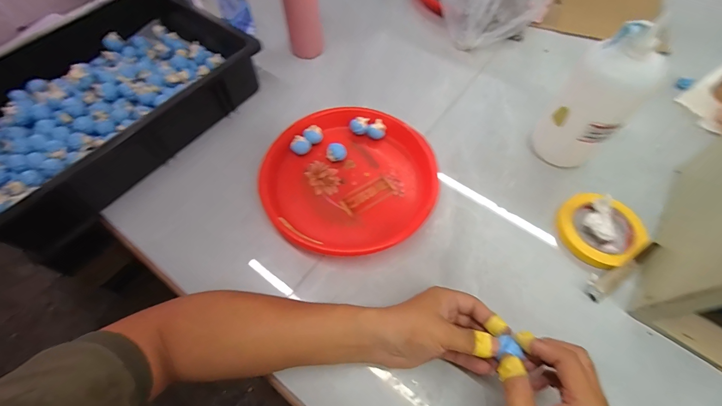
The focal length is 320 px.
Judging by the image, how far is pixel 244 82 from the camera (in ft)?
1.800

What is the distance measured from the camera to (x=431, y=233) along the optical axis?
462 mm

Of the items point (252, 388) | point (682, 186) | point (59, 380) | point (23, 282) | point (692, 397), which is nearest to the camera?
point (59, 380)

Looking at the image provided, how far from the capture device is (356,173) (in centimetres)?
50.8

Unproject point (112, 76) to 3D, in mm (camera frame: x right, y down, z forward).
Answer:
(-385, -196, 504)

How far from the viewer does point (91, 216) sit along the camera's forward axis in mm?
466

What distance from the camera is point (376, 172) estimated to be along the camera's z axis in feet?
1.671

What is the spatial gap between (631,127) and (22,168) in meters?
0.938

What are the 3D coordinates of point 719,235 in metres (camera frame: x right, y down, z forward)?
(0.374, 0.033, 0.339)

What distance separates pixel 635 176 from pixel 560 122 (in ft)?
0.598

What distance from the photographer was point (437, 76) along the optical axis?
62.4 centimetres

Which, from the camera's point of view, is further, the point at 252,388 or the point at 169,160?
the point at 252,388

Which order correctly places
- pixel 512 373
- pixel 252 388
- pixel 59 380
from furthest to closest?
pixel 252 388 > pixel 512 373 > pixel 59 380

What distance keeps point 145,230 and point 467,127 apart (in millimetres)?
534

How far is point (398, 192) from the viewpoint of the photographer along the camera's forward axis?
49.1 cm

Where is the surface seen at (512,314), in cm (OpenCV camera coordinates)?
(18.9, 13.9, 40.6)

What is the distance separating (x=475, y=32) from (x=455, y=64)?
0.068 m

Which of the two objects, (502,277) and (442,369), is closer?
(442,369)

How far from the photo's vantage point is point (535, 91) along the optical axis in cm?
60.1

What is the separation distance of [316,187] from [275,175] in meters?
0.063

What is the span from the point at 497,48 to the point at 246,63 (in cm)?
48.9

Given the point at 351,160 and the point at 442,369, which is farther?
the point at 351,160

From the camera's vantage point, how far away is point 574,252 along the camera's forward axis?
1.439ft
